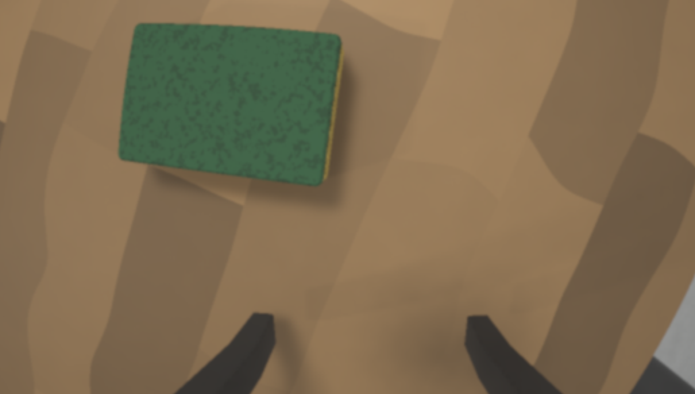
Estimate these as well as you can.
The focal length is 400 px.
Given the sponge at (232, 100) and the spot at pixel (520, 302), return the one farther from the camera. Reply in plain English.
That would be the spot at pixel (520, 302).
Give me the range from the camera to the spot at pixel (398, 38). Reply in plain English.
Its depth is about 15.8 cm.
what's the real distance the sponge at (232, 100) to the spot at pixel (374, 107)
Reply in plain English.
It comes to 5.8 cm.
please estimate depth for the spot at pixel (374, 107)
Reply in plain English.
16.3 cm from the camera.
